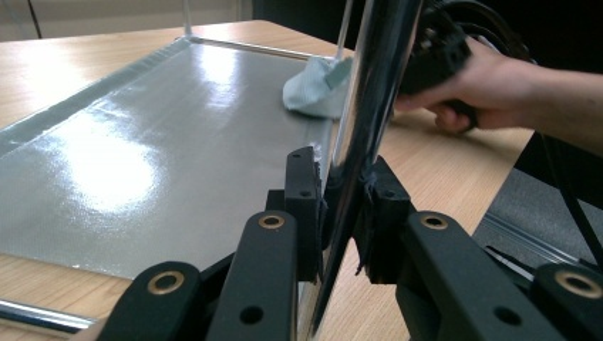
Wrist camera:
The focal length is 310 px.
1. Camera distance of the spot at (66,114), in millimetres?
About 296 millimetres
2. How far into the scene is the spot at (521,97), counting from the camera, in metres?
About 0.281 metres
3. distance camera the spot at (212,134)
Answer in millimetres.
About 298 millimetres
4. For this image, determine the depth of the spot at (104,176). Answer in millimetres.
About 233 millimetres
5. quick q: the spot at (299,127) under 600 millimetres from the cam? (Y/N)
Y
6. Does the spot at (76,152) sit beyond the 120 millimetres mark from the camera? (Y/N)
Y
